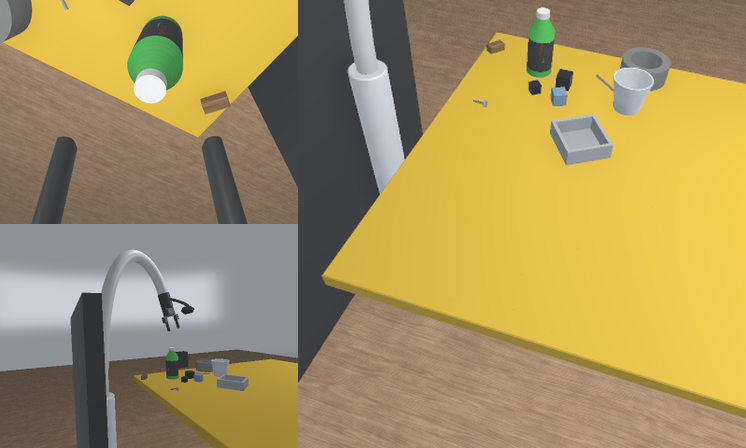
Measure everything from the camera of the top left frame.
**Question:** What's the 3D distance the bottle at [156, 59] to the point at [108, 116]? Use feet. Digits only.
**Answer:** 3.7

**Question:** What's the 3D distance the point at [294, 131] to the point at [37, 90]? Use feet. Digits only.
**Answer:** 4.1

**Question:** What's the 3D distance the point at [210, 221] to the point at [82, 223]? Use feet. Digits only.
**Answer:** 4.4

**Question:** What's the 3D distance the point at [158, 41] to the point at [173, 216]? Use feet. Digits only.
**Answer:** 6.5

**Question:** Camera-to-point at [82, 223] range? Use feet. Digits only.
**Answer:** 7.3

